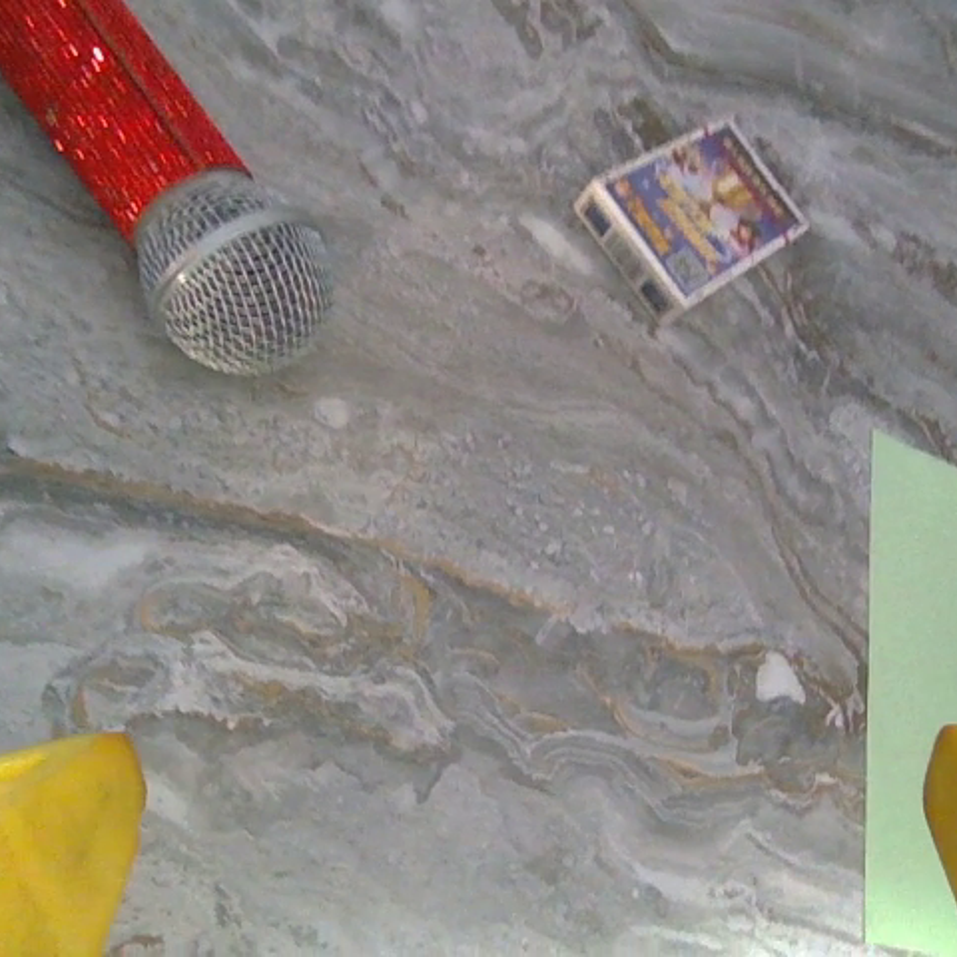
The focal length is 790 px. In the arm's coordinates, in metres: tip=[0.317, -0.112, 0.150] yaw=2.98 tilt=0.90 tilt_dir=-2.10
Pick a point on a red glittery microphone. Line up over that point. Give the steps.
Red glittery microphone: at (170, 180)
Spot straight below the gripper: (320, 780)
Gap right in the picture ≈ -0.060 m
Gap up in the picture ≈ 0.143 m
Picture right, in the arm's axes = (cos(yaw), sin(yaw)) = (cos(2.98), sin(2.98)) = (-0.987, 0.161)
Picture up, in the arm's axes = (-sin(yaw), cos(yaw)) = (-0.161, -0.987)
Move = gap right × picture right + gap up × picture up = -0.060 × (-0.987, 0.161) + 0.143 × (-0.161, -0.987) = (0.036, -0.151) m
Goal = tip + move = (0.317, -0.112) + (0.036, -0.151) = (0.353, -0.263) m
Distance to move = √(0.036² + (-0.151)²) = 0.155 m
Already lined up (within 0.02 m)? 0.155 ≥ 0.02, so no
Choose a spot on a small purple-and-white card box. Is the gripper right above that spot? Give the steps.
Small purple-and-white card box: at (690, 214)
Spot straight below the gripper: (320, 780)
Gap right in the picture ≈ 0.120 m
Gap up in the picture ≈ 0.208 m
Picture right, in the arm's axes = (cos(yaw), sin(yaw)) = (cos(2.98), sin(2.98)) = (-0.987, 0.161)
Picture up, in the arm's axes = (-sin(yaw), cos(yaw)) = (-0.161, -0.987)
Move = gap right × picture right + gap up × picture up = 0.120 × (-0.987, 0.161) + 0.208 × (-0.161, -0.987) = (-0.152, -0.186) m
Goal = tip + move = (0.317, -0.112) + (-0.152, -0.186) = (0.165, -0.298) m
Distance to move = √((-0.152)² + (-0.186)²) = 0.240 m
Lined up (within 0.02 m)? 0.240 ≥ 0.02, so no
